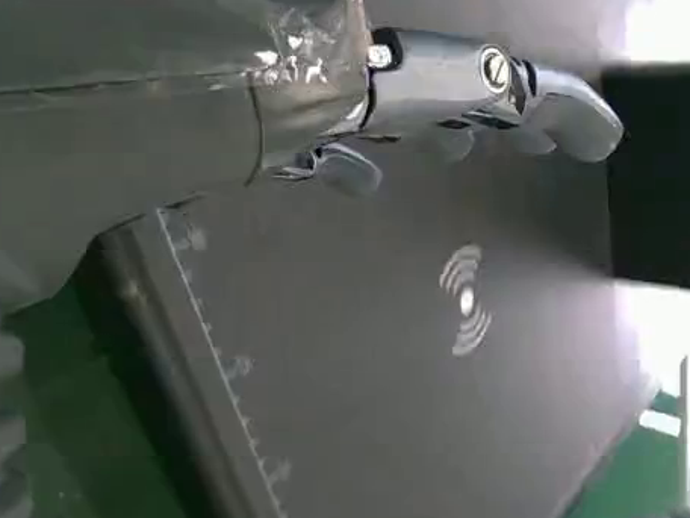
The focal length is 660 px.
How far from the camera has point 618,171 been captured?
335 millimetres

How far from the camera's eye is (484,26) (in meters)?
0.26

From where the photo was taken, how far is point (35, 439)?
7.04 inches

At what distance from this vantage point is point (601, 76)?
0.33 meters
